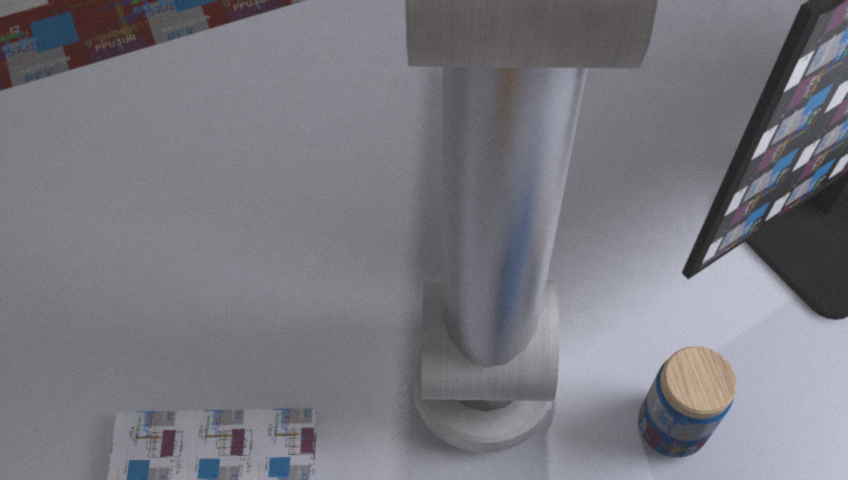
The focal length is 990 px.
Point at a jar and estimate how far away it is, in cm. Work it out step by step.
Position in the image: (687, 401)
Endpoints: (652, 384), (721, 419)
Span in pixels = √((721 − 652)² + (419 − 384)²) = 77 px
True span ≈ 6.1 cm
Depth = focal length × true span / span in pixels = 990 × 6.1 / 77 = 78.4 cm
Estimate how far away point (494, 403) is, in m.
0.849
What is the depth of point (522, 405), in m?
0.865
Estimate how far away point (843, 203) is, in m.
0.992
